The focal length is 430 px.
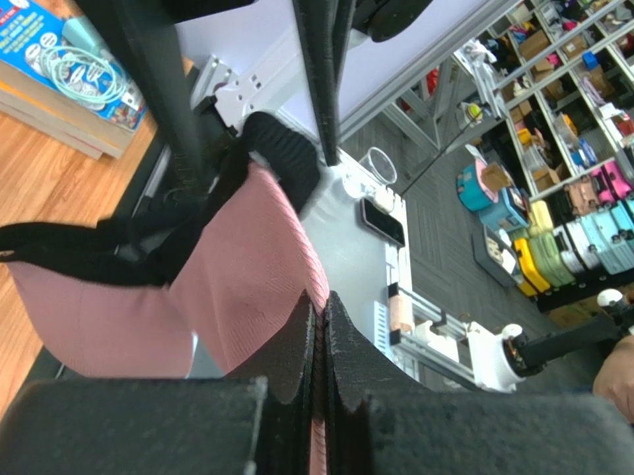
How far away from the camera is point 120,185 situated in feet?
1.870

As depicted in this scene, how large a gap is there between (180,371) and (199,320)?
78 mm

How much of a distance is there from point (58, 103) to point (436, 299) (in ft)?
8.253

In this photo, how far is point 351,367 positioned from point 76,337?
0.742 feet

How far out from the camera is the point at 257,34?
0.803m

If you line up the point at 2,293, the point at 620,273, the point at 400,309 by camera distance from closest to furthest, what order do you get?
the point at 2,293, the point at 400,309, the point at 620,273

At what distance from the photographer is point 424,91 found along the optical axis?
329.5cm

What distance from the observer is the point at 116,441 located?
0.100 ft

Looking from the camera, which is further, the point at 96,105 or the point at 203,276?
the point at 96,105

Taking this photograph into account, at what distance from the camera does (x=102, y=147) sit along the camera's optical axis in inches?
21.64

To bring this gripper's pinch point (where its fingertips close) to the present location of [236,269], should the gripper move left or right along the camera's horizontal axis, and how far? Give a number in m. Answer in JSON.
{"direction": "left", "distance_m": 0.033}

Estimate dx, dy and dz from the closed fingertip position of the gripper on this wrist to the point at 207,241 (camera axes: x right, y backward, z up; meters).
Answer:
(-0.047, -0.031, 0.019)

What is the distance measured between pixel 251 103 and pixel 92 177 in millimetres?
226

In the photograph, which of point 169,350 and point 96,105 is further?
point 96,105

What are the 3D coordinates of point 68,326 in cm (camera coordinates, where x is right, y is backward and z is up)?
(-14.4, -24.7, -5.1)

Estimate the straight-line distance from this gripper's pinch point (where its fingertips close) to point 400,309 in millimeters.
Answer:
728

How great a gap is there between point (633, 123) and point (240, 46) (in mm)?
4365

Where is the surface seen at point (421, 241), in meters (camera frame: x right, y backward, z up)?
(0.709, -2.917, -0.030)

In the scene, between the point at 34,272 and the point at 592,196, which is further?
the point at 592,196

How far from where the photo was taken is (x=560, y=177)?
13.536ft

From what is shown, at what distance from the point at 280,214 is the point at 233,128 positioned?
42.3 centimetres

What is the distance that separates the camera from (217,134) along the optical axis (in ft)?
1.790

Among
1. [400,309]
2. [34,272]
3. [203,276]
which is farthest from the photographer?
[400,309]

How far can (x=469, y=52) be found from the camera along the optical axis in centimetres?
258.5

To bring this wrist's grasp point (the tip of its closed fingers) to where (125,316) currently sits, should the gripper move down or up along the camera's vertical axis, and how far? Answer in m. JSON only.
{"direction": "down", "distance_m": 0.024}

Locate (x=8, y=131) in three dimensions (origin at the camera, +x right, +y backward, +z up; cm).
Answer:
(-35.8, -49.9, 12.3)

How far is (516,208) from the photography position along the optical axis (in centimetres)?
388.9
